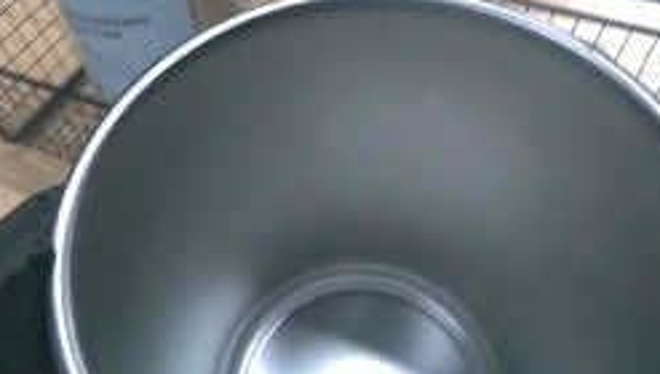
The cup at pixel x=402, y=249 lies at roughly 4.4 inches from the camera.
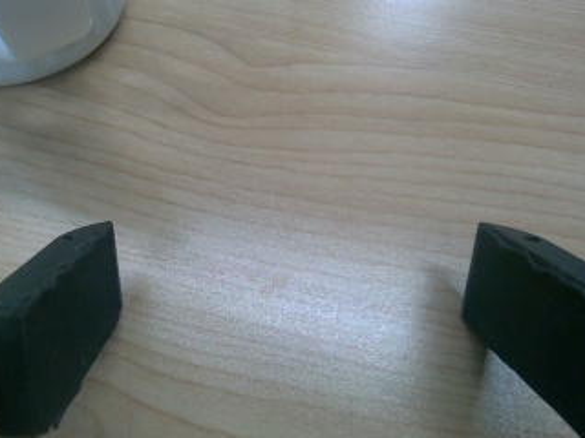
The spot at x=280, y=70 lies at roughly 5.5 inches from the camera.
